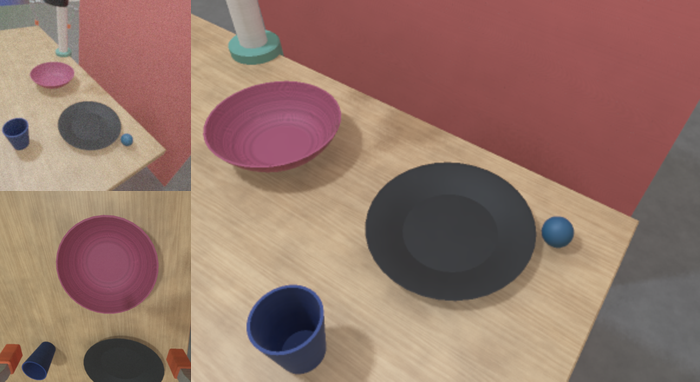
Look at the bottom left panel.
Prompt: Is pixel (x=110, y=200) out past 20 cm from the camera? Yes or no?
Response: yes

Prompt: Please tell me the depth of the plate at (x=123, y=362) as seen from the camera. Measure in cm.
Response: about 44.3 cm

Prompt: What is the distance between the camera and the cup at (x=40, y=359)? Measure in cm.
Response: about 41.0 cm

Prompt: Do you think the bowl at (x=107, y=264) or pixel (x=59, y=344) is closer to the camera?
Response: the bowl at (x=107, y=264)

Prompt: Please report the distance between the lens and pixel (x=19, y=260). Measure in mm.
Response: about 376 mm

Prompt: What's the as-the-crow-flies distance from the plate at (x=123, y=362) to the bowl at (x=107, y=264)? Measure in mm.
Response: about 281 mm

